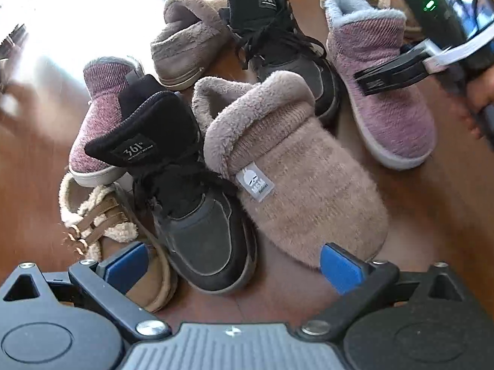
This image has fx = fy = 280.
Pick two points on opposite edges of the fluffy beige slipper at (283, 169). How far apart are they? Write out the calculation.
True size ~ 11.3 cm
Opposite edges: (241, 199), (332, 136)
Apparent size = sqrt((332 - 241)**2 + (199 - 136)**2) = 111 px
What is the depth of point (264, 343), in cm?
5.7
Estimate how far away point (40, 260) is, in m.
0.399
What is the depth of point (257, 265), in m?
0.293
